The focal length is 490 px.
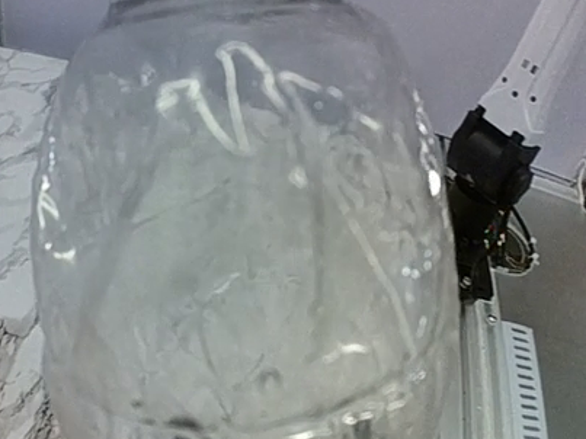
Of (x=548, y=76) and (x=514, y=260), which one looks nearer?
(x=548, y=76)

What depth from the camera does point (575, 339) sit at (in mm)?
458

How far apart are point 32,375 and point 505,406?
385 millimetres

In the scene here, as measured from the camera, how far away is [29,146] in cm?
49.4

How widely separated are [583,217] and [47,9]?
2.906ft

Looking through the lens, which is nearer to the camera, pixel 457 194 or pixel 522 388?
pixel 522 388

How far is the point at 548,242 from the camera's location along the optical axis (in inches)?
22.54

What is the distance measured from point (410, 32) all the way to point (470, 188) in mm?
259

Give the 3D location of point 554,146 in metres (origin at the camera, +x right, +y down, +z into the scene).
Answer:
(0.401, -0.107, 0.673)

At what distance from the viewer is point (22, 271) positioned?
0.376 meters

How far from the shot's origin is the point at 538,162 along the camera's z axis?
696 mm

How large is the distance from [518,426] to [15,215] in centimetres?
49.7

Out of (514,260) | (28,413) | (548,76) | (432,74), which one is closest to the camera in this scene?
(28,413)

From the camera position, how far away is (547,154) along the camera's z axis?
685mm

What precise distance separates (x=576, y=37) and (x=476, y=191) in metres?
0.182

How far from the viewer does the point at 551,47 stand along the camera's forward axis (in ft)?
1.224

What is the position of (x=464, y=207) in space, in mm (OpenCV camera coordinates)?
(179, -12, 493)

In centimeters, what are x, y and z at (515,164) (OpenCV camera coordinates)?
(20.9, -4.9, 42.8)

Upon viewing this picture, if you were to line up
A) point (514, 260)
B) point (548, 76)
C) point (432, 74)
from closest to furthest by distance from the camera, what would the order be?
1. point (548, 76)
2. point (514, 260)
3. point (432, 74)

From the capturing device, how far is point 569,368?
42.7 centimetres

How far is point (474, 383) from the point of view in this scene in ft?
1.303

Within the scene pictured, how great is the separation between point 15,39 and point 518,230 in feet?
2.741

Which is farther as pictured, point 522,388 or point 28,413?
point 522,388
